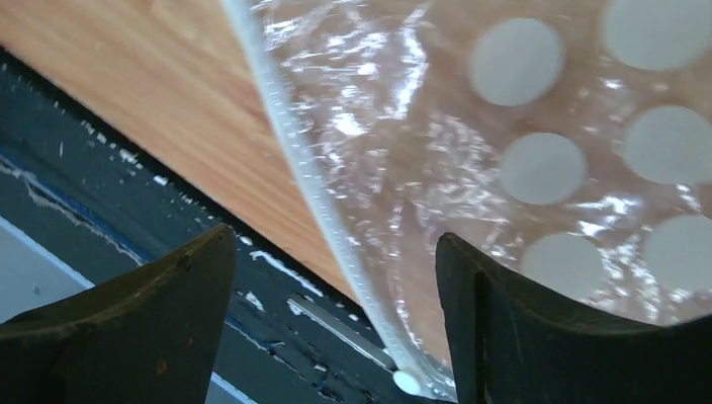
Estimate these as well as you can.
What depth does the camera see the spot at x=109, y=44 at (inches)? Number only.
8.1
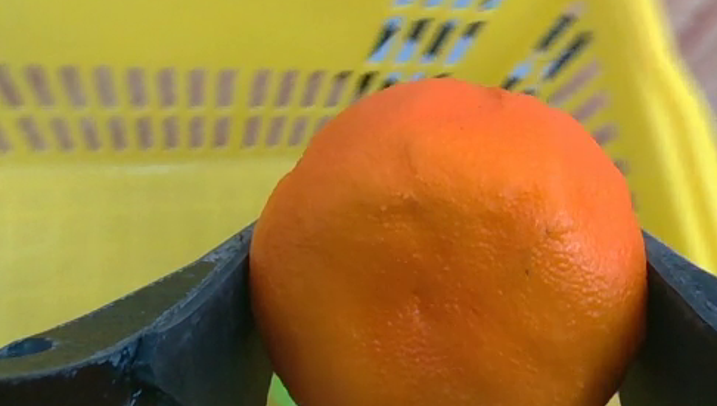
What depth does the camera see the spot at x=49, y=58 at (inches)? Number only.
12.8
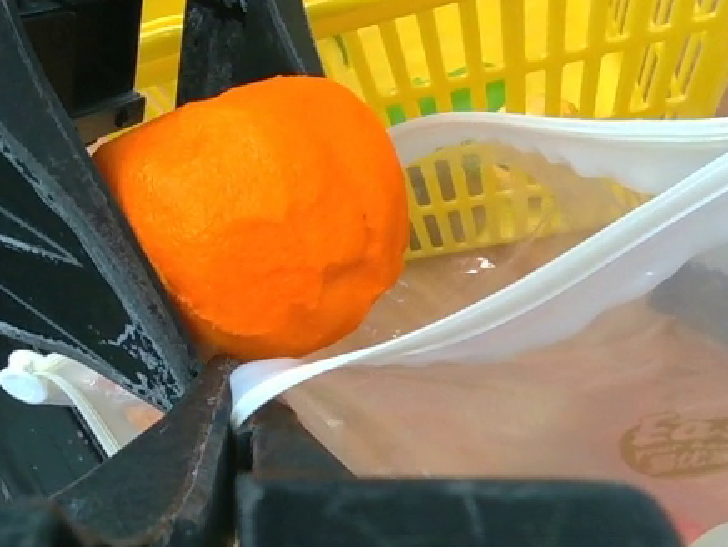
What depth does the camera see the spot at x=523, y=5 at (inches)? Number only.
10.6
